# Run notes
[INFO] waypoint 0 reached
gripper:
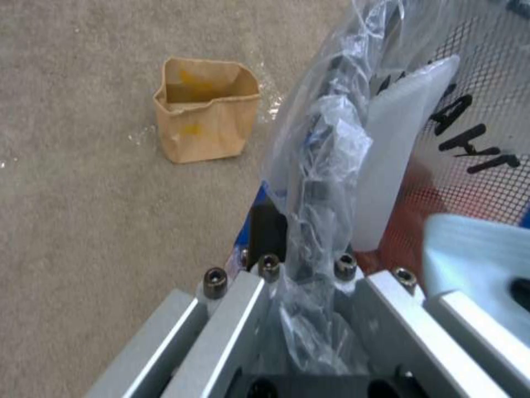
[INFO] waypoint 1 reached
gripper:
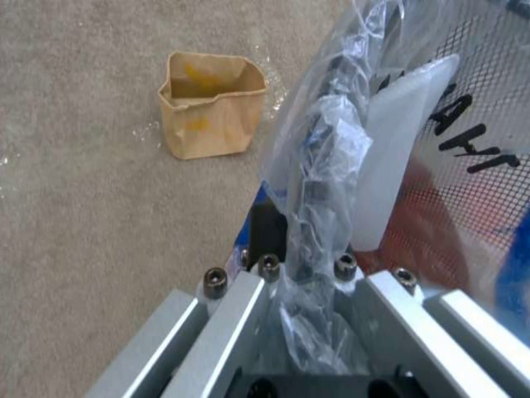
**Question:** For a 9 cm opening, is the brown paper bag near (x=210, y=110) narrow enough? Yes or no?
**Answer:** no

